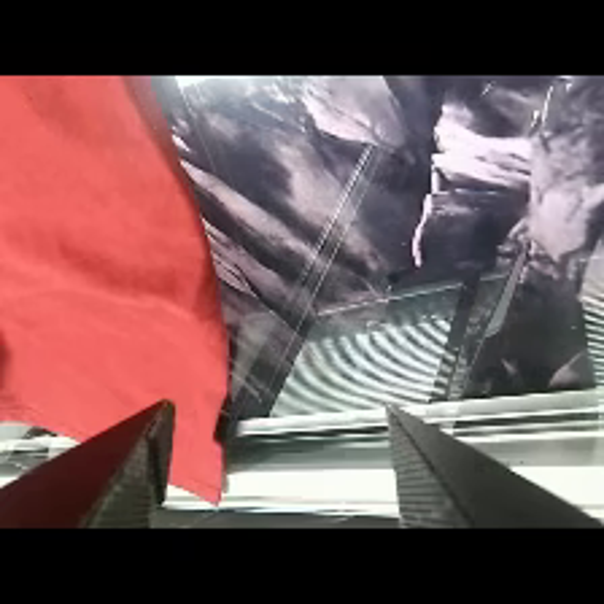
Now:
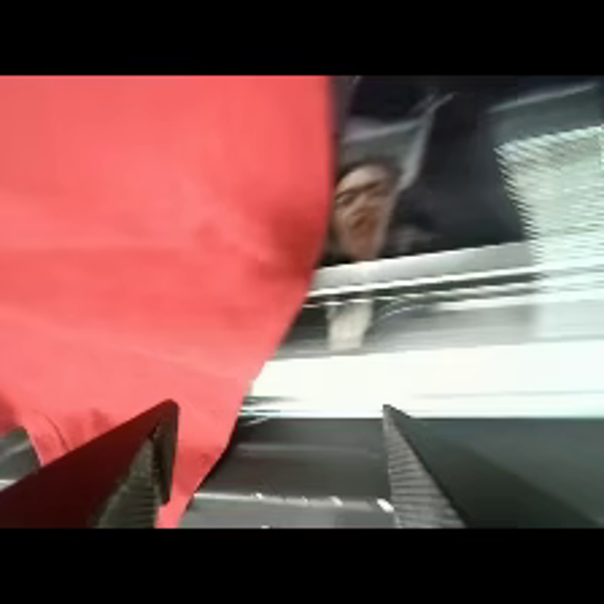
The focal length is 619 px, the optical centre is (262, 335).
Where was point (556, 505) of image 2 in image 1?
on the gripper
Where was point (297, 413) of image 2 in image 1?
[367, 514]
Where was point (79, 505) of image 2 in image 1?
on the gripper
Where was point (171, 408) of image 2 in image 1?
on the gripper
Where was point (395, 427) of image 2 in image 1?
on the gripper
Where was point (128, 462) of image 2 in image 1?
on the gripper
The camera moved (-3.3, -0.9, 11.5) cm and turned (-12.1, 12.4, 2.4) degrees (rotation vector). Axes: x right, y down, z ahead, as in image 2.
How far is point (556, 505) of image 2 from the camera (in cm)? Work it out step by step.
Match in image 1: it moves with the camera, so can't triangulate
Estimated depth ≈ 10.8 cm
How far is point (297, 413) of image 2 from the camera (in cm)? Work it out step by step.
Match in image 1: (367, 514)
Lens distortion: small
Corrected for the turn = (367, 514) rotated by (12.1, -12.4, -2.4) degrees = (235, 375)
Shift in x = 235 - 297 = -62 px
Pixels from centre = 235 - 262 = -27 px
Depth = (focal length · move right - pixels from centre · move ahead) / shift = (619 · (-3.3) - (-27) · 11.5) / (-62) = (-2042.7 - (-310.5)) / (-62) = -1732.2 / (-62) = 27.9 cm
